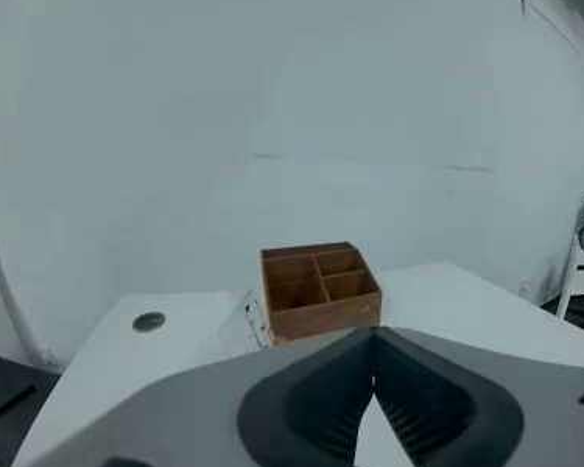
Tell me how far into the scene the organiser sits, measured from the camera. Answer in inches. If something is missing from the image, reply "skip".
Around 16.1 inches.

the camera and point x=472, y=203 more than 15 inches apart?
yes

